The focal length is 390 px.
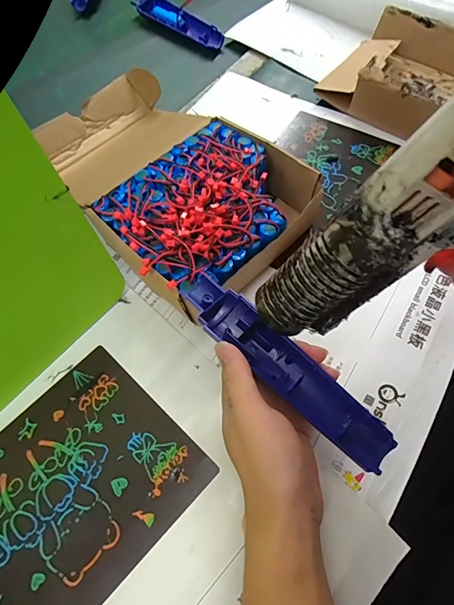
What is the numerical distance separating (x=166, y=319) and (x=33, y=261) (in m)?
0.504

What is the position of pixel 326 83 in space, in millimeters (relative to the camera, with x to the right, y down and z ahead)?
(118, -261, 463)

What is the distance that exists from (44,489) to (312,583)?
0.194 metres

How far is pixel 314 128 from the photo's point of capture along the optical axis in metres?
0.451

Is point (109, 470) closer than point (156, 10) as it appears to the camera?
Yes

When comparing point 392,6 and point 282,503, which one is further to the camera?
point 392,6

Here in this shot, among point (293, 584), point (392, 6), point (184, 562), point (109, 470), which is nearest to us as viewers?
point (293, 584)

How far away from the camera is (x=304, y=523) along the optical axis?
0.216 meters

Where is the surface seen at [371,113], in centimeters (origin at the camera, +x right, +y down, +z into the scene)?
(16.3, -21.3, 43.8)

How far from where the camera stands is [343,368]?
0.317 meters

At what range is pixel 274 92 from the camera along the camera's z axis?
47.8 centimetres

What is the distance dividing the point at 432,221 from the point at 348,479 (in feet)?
0.630

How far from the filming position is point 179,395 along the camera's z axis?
31.4 centimetres

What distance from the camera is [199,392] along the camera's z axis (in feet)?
1.031

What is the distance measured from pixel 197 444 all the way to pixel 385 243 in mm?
201

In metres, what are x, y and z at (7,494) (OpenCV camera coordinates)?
(-0.160, 0.140, 0.284)

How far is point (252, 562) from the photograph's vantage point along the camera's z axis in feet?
0.718

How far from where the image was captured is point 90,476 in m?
0.287

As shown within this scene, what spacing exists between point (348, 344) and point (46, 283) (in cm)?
61.0

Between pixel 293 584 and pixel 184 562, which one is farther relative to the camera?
pixel 184 562

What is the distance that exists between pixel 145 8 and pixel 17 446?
0.597 meters

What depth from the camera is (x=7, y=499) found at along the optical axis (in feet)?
0.926

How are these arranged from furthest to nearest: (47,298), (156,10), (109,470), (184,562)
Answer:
(47,298) → (156,10) → (109,470) → (184,562)
